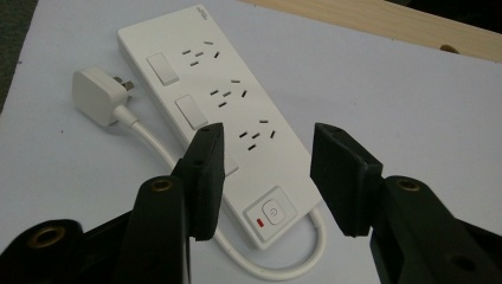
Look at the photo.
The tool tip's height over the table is 12 centimetres.
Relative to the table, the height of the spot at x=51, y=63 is 0 centimetres.
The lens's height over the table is 22 centimetres.
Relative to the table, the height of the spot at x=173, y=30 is 2 centimetres.
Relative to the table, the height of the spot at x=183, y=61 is 2 centimetres.
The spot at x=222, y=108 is 2 centimetres above the table.
